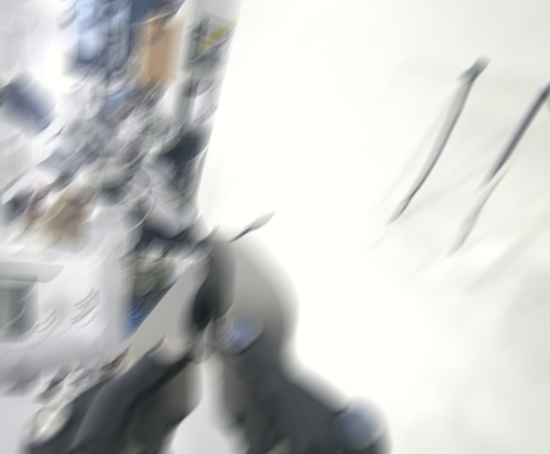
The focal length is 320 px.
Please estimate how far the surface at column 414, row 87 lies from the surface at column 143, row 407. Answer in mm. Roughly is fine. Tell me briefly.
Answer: Estimated: 252 millimetres.
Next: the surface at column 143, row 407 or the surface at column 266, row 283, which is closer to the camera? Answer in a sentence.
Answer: Pretty sure it's the surface at column 143, row 407.
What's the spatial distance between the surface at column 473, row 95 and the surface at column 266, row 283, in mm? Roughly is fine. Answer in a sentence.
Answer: My estimate is 175 millimetres.
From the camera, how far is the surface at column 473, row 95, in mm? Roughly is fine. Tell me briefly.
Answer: About 203 millimetres.
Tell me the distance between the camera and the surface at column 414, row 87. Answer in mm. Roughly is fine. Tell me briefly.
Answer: Depth: 240 millimetres.
